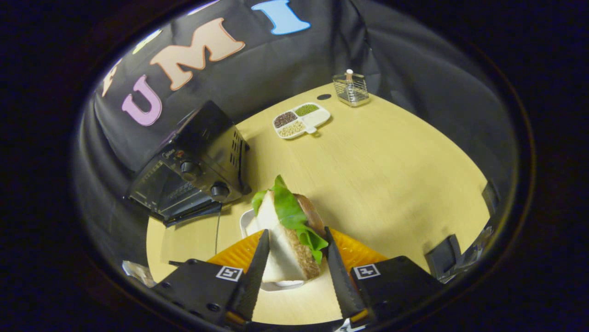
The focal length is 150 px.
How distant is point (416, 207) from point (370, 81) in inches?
29.49

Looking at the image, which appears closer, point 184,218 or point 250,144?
point 184,218

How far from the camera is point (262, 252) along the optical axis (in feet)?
0.338

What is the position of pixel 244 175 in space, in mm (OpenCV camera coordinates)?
(-129, 9, 348)

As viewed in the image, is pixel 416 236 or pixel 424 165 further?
pixel 424 165

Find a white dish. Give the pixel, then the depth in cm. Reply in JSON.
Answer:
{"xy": [246, 221], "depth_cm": 22.3}

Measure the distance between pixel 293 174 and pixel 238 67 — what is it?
552 mm

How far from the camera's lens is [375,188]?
23.0cm

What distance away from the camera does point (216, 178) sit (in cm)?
23.9

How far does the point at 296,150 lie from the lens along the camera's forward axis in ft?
1.113

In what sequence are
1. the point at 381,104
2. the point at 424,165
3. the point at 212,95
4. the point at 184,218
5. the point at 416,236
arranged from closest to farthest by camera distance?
the point at 416,236 < the point at 424,165 < the point at 184,218 < the point at 381,104 < the point at 212,95

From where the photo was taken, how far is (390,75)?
1.589 feet

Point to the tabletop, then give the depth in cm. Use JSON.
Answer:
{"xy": [390, 175], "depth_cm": 23.2}

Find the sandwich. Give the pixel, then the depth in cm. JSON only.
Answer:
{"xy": [288, 240], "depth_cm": 12.0}

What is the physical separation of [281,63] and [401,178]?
0.620 m

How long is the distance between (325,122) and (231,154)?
0.249 m

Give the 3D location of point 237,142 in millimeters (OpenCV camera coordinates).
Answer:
(-162, -90, 375)

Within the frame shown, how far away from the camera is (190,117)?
21.9cm

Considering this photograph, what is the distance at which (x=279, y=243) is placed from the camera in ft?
0.412

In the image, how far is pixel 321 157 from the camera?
0.304 m
